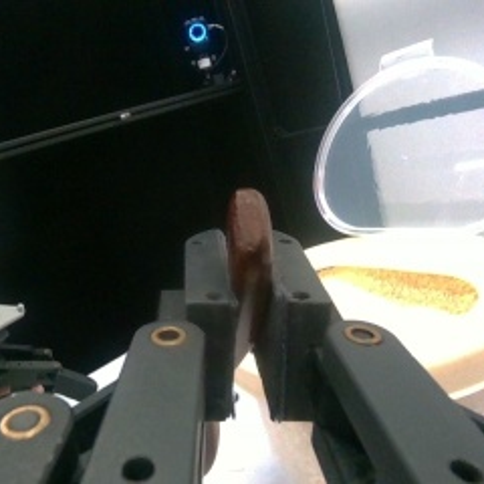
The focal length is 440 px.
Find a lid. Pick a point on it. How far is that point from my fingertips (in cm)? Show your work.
Where the fingertips would meet: at (233, 267), depth: about 11.2 cm
Lid: at (424, 166), depth: about 31.6 cm
Ahead = object depth - fingertip depth = 31.6 - 11.2 = 20.4 cm
Right of the fingertips: about 15.4 cm
Down from the fingertips: about -6.1 cm
Distance = sqrt(ahead^2 + right^2 + down^2) = sqrt(20.4^2 + 15.4^2 + (-6.1)^2) = 26.3 cm
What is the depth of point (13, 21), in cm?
112.9
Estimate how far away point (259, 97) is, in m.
1.554
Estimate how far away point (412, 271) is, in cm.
30.7
